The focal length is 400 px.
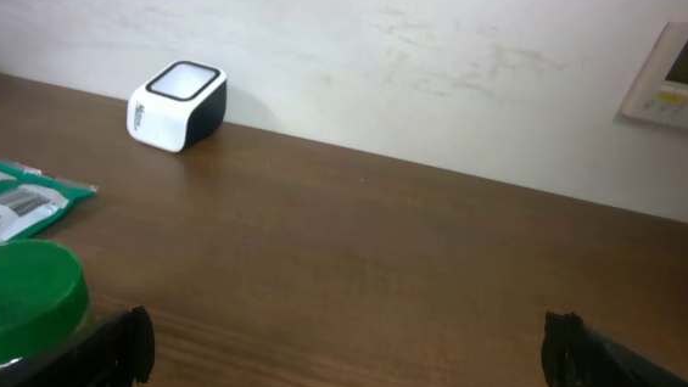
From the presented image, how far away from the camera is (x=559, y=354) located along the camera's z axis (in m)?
0.087

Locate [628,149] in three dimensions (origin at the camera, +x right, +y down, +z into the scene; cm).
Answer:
(42.8, -6.7, 59.6)

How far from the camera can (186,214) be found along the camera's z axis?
1.325ft

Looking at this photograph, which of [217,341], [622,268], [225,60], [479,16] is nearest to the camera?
[217,341]

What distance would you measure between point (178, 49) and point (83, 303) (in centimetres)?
48.4

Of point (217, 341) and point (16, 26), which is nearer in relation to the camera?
point (217, 341)

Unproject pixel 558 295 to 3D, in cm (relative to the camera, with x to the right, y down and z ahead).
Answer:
(22.0, 10.5, 40.9)

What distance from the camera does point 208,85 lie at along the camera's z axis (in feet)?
1.738

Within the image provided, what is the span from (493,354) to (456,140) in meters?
0.365

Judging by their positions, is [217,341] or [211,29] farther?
[211,29]

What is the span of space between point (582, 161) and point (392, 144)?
0.292m

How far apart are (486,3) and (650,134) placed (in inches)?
12.43

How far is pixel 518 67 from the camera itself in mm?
556

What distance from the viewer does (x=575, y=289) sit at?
423 mm

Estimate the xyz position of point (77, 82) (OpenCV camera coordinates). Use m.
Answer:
(-0.434, -0.181, 0.628)

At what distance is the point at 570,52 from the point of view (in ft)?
1.774

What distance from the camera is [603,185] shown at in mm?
626

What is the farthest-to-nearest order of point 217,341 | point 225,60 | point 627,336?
point 225,60, point 627,336, point 217,341

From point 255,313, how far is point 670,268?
51.8 centimetres

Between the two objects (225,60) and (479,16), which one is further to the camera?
(225,60)

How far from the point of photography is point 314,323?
0.315 m

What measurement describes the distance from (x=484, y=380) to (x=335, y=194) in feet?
0.889

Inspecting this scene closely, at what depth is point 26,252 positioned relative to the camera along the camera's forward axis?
0.210 m
